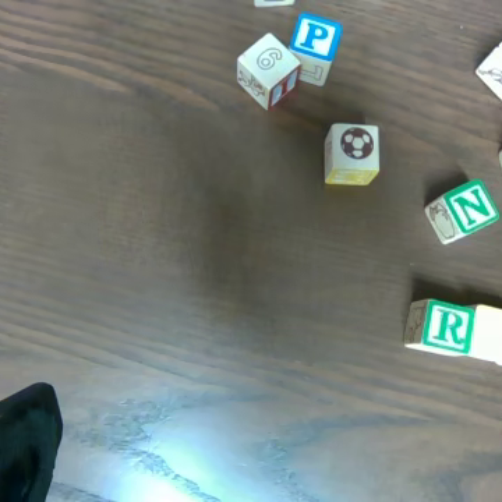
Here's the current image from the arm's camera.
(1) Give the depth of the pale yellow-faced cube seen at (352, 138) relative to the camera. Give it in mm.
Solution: 283 mm.
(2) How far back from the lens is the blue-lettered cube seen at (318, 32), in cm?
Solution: 29.6 cm.
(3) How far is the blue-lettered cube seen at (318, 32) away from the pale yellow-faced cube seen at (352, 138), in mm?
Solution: 77 mm.
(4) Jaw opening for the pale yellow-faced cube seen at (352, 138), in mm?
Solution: 33 mm.
